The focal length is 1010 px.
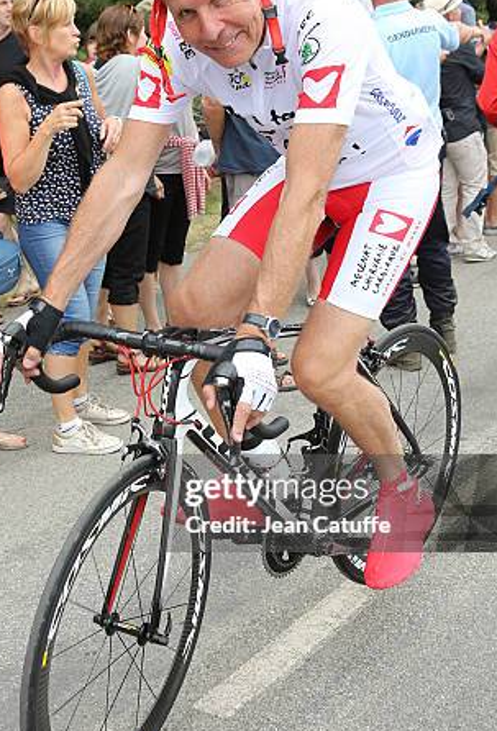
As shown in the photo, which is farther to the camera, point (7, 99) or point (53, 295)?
point (7, 99)

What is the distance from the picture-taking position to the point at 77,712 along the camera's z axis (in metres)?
2.85

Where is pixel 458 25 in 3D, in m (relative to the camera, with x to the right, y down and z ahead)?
(1.67, -2.71, 8.03)

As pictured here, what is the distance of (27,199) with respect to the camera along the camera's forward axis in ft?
16.4

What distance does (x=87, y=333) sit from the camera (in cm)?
254

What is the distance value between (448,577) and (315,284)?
3.80 metres

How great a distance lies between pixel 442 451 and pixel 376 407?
918mm

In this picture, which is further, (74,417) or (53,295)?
(74,417)

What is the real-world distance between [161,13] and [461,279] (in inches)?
231

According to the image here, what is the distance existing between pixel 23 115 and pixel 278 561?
2615mm

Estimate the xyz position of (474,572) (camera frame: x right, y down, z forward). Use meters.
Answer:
(0.84, 0.77, 3.80)

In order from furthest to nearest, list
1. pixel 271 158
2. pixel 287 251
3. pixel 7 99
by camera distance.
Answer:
pixel 271 158
pixel 7 99
pixel 287 251

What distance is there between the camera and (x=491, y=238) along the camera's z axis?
986cm

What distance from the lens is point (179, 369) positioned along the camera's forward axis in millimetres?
2812

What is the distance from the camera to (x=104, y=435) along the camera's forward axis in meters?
5.19

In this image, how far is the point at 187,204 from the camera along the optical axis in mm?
6523

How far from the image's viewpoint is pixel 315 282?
733 cm

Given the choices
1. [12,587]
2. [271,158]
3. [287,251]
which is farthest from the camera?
[271,158]

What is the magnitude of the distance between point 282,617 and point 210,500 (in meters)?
0.80

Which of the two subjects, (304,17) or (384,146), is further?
(384,146)

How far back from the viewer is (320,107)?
8.73 feet

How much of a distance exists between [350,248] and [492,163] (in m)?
7.76

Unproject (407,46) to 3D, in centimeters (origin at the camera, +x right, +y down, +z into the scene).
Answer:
(93, -187, 589)
